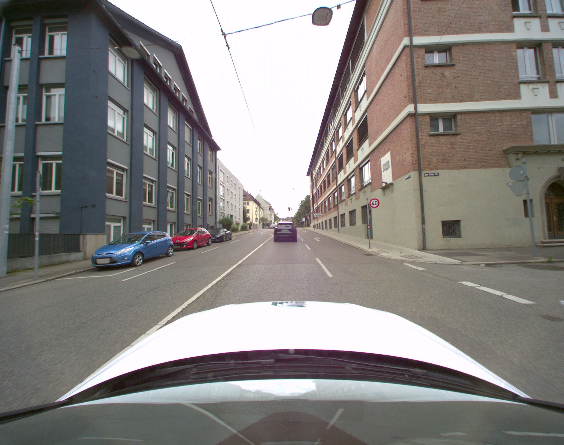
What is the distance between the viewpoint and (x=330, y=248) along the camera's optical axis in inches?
512

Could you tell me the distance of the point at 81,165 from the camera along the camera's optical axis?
11072 millimetres

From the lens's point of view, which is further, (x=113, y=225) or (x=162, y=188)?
(x=162, y=188)

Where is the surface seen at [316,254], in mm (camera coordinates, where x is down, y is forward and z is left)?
(1580, 10215, -1485)

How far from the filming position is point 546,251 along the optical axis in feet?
29.8

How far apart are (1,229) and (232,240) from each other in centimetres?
1464

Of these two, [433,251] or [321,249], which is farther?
[321,249]

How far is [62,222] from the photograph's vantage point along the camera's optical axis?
10.9 meters

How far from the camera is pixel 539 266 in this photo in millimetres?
6693

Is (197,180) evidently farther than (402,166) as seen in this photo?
Yes

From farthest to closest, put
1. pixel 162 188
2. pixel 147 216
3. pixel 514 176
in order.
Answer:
pixel 162 188 → pixel 147 216 → pixel 514 176

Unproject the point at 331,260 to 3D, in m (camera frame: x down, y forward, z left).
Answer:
(1.56, 8.57, -1.83)

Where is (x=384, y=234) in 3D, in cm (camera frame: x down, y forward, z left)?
(91, 1447, -673)

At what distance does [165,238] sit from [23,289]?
17.5 ft

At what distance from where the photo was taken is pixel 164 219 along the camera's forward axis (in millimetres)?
17466

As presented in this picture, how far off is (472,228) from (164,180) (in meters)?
21.2

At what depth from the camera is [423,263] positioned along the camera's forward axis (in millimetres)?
7931

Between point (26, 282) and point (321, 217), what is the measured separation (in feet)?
129

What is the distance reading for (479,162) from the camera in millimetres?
10861

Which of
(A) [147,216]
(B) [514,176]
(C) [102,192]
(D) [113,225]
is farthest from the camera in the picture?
(A) [147,216]

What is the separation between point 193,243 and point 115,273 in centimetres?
664

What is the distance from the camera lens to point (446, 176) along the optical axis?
35.5 feet

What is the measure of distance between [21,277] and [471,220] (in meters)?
18.9
